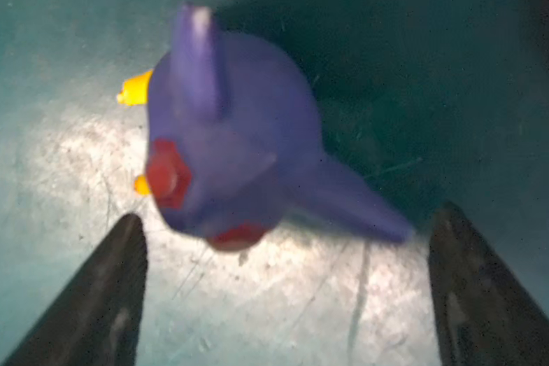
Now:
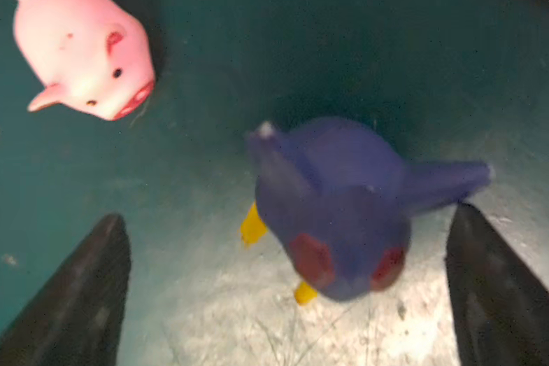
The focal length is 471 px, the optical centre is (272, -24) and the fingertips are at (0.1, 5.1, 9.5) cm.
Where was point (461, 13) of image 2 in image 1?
[469, 28]
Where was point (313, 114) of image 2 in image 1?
[261, 33]
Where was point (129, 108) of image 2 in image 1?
out of view
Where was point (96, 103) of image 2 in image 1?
out of view
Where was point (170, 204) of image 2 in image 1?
[77, 28]
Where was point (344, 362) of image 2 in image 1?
[166, 265]
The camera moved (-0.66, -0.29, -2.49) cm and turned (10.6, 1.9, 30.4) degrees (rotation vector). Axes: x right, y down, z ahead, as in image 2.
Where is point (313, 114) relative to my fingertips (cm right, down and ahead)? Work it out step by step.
Same point in image 1: (261, 33)
Lens distortion: small, but non-square pixels can throw off triangulation
Estimated depth ≈ 15.2 cm
Right of the camera ≈ 1.3 cm
Down from the camera ≈ 4.2 cm
From the fingertips = (right, down, depth) − fingertips = (1.3, 4.2, 15.2) − (0.1, 5.1, 9.5) = (1.2, -0.9, 5.7) cm
Between the fingers? no
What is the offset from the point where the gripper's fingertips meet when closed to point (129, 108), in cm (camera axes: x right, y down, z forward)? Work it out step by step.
Same point in image 1: out of view, so can't triangulate
Estimated depth ≈ 15.1 cm
Right of the camera ≈ -4.6 cm
Down from the camera ≈ 3.9 cm
From the fingertips = (right, down, depth) − fingertips = (-4.6, 3.9, 15.1) − (0.1, 5.1, 9.5) = (-4.7, -1.2, 5.6) cm
Between the fingers? no
